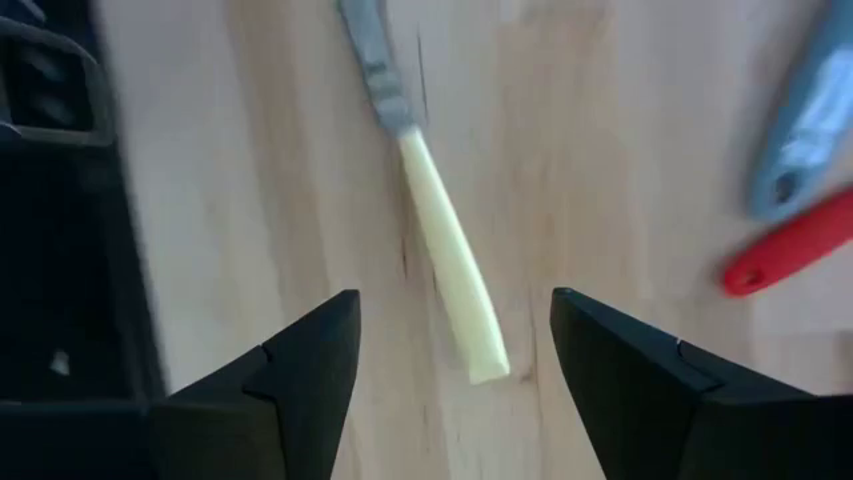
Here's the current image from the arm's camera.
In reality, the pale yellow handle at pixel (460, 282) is 0.017 metres wide.
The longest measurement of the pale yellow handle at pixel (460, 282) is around 0.112 metres.
